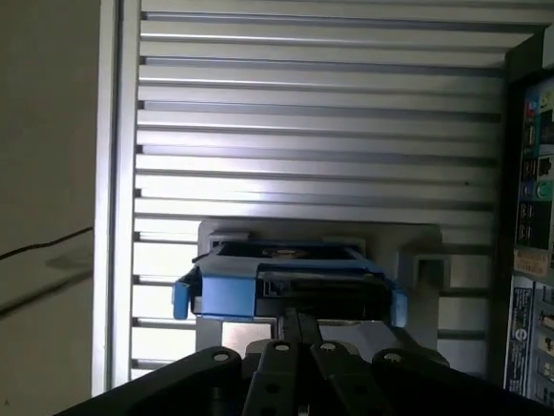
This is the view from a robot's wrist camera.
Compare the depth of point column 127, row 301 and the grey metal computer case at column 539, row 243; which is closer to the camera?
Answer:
the grey metal computer case at column 539, row 243
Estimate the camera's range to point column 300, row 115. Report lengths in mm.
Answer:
about 338 mm
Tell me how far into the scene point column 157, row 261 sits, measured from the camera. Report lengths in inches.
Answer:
about 13.4 in
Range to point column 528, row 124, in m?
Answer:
about 0.306 m
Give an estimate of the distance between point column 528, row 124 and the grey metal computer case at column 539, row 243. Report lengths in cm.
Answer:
about 9.6 cm
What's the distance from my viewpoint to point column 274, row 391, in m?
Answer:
about 0.095 m
